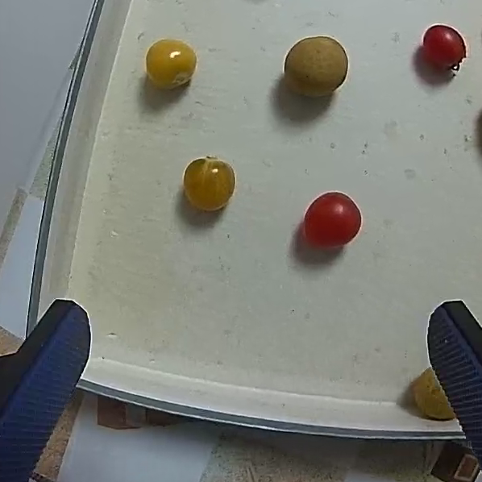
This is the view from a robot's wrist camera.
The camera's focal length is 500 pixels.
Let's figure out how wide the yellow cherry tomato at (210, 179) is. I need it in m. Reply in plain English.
For the yellow cherry tomato at (210, 179), the width is 0.021 metres.
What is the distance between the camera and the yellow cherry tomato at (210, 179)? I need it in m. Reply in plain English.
The distance between the lens and the yellow cherry tomato at (210, 179) is 0.203 metres.
